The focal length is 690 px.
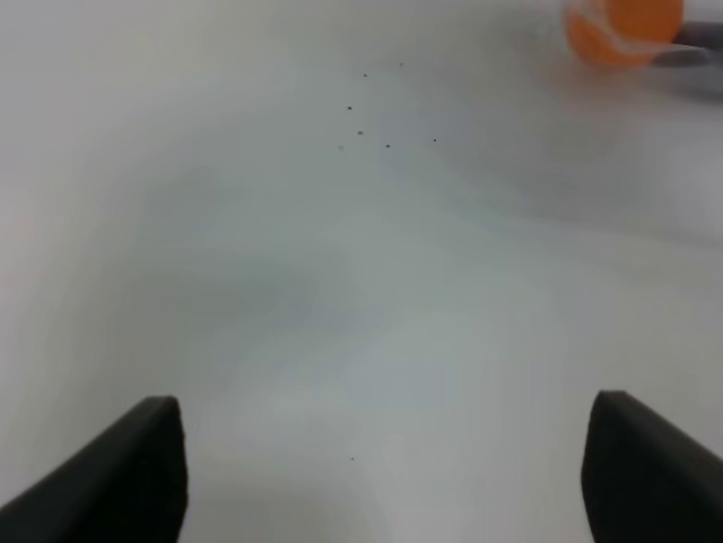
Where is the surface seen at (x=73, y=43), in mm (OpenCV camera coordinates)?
(-229, -179, 554)

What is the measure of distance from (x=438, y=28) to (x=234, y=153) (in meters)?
0.200

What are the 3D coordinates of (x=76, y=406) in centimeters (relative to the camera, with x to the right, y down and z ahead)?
(-16.4, 8.0, 40.0)

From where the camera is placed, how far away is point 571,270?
0.437m

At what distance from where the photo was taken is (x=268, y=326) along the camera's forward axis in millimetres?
422

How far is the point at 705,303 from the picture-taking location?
0.417 m

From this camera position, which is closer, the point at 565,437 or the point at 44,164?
the point at 565,437

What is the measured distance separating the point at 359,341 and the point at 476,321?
72 millimetres

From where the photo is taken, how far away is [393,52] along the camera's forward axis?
21.19 inches

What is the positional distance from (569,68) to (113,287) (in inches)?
14.61

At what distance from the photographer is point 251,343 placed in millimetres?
416

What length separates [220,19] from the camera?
561 millimetres

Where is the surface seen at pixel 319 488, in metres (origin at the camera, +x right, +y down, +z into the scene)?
(-0.022, 0.115, 0.362)

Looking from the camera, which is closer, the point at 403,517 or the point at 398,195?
the point at 403,517

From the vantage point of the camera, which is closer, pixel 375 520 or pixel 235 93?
pixel 375 520

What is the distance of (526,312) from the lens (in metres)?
0.420

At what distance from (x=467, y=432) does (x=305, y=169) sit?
21.2 centimetres

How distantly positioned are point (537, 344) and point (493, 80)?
8.66 inches

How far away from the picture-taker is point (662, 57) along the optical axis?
542mm

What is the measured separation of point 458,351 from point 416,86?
0.217 metres

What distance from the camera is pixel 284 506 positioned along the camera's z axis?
357 mm
